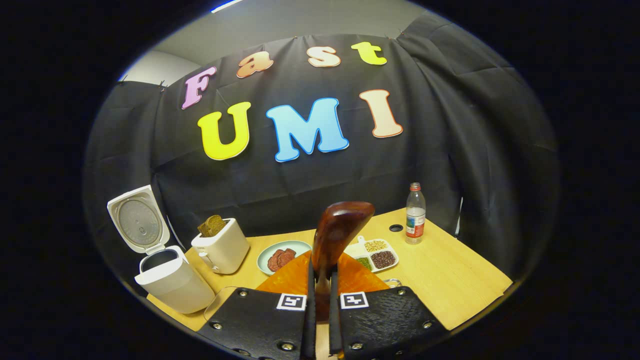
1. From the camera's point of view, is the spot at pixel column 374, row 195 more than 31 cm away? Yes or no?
yes
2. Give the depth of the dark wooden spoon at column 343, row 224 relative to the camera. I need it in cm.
about 7.8 cm
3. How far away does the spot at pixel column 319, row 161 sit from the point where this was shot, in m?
about 0.722 m
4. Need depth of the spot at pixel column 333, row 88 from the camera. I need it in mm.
about 664 mm
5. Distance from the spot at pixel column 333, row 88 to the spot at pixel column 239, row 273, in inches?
about 38.6 in
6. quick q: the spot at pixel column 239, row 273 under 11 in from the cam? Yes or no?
no
